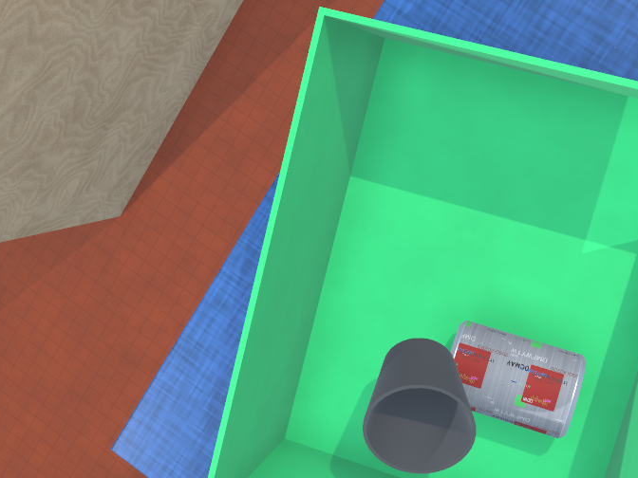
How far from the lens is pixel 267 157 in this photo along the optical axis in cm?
160.4

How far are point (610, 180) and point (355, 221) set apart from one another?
0.749ft

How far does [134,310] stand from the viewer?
5.563 feet

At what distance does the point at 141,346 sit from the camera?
1700mm

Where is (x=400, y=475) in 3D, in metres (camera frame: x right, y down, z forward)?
(0.076, 0.223, 0.947)

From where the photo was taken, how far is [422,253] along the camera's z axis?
91.7 cm

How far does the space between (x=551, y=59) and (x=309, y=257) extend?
0.270 metres

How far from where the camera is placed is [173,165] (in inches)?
64.83

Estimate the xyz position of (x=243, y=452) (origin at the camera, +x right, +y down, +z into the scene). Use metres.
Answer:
(-0.062, 0.175, 0.826)

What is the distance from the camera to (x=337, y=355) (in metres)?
0.949

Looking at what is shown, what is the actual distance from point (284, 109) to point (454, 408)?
0.856 m

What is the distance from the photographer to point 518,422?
85.1 cm

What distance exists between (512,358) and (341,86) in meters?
0.266

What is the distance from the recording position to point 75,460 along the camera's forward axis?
1.759 meters

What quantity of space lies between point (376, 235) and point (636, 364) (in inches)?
10.03

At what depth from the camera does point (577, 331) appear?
0.890 meters

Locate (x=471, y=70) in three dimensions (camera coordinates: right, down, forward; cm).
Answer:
(13.4, -14.8, 88.6)

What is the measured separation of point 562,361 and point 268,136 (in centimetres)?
85.3
